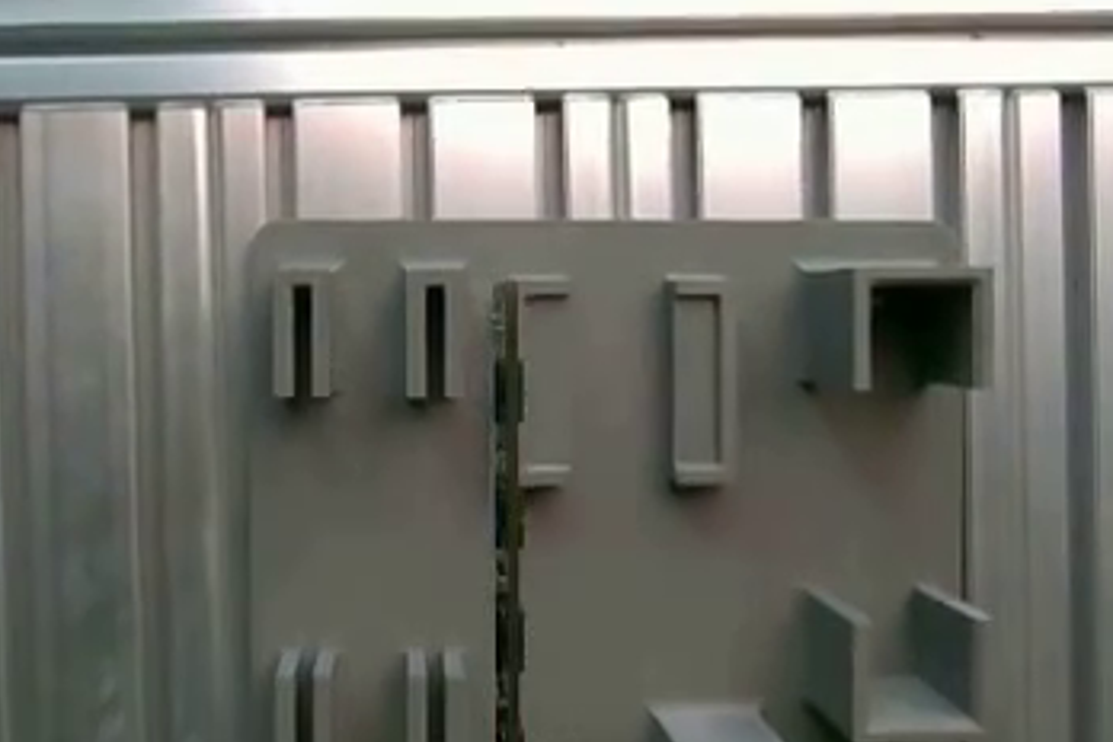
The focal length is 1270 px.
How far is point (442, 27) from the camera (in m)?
0.370
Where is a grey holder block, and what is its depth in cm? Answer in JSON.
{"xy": [903, 327], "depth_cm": 36.7}
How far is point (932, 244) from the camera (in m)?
0.370
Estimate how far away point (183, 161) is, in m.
0.368
